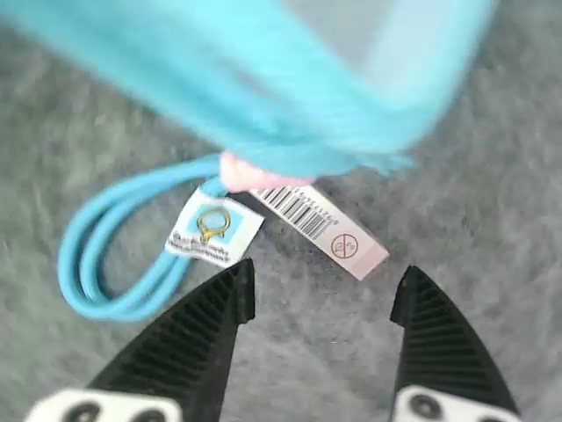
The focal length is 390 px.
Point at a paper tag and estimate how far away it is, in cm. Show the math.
Position in the image: (320, 230)
Edge pixels: (307, 238), (334, 205)
Apparent size = √((334 - 307)² + (238 - 205)²) = 43 px
Actual size ≈ 1.6 cm
Depth = focal length × actual size / apparent size = 390 × 1.6 / 43 = 14.5 cm
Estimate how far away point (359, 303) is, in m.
0.172
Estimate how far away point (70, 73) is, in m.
0.136
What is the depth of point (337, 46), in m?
0.137
